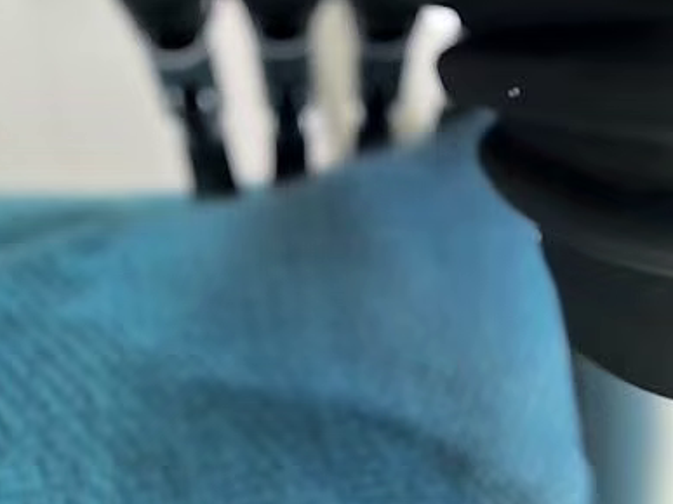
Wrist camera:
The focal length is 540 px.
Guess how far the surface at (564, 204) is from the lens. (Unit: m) 0.072 metres
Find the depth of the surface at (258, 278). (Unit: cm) 10.3 centimetres
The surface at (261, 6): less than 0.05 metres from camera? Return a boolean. false
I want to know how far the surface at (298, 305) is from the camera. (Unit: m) 0.102 metres
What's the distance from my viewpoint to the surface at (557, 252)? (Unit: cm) 8.5 centimetres
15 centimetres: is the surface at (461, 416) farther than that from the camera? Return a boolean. false
